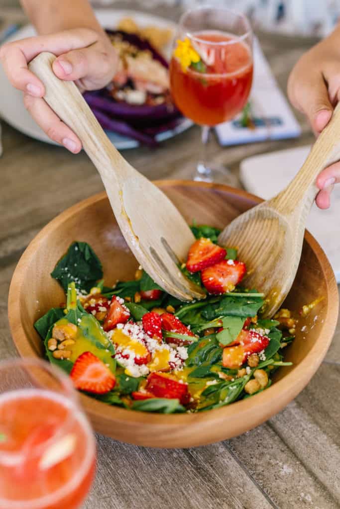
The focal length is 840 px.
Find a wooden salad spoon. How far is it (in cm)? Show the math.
Pixel: (126, 191)
Opposite edges: (39, 56), (195, 296)
Apparent span = sqrt((195 - 39)**2 + (296 - 56)**2) = 286 px
Actual span ~ 23.5 cm
Depth = focal length * actual span / apparent span = 840 * 23.5 / 286 = 69.0 cm
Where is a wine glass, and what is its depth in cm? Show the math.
Pixel: (211, 73)
Opposite edges: (208, 181), (214, 8)
Apparent span = sqrt((214 - 208)**2 + (181 - 8)**2) = 173 px
Actual span ~ 16.7 cm
Depth = focal length * actual span / apparent span = 840 * 16.7 / 173 = 81.1 cm
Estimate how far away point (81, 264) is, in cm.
71.1
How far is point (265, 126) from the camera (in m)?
0.944
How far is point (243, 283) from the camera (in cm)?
70.9
